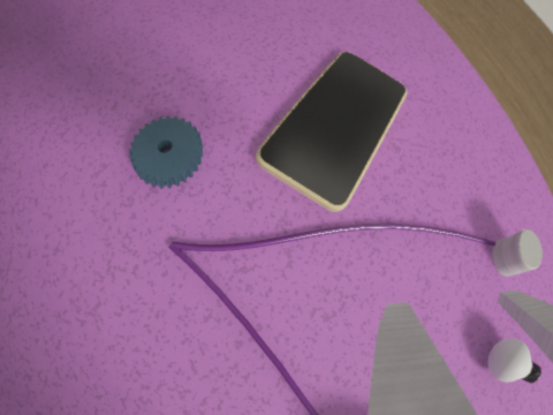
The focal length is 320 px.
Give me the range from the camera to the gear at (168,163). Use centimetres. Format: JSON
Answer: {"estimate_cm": 19.4}
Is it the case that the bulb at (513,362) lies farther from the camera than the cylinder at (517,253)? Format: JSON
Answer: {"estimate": false}
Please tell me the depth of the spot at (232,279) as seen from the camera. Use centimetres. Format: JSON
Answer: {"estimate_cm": 18.7}
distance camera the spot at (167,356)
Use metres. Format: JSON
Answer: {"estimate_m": 0.165}
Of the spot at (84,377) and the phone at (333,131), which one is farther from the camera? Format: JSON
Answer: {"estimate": "phone at (333,131)"}
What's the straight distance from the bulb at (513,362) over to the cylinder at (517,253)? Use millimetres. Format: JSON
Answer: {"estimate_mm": 83}
